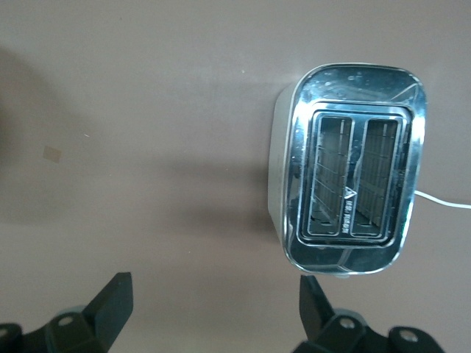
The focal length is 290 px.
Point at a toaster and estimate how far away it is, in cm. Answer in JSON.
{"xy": [352, 184], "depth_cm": 33.1}
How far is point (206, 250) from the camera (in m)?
0.541
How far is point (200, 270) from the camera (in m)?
0.549
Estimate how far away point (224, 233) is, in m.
0.534
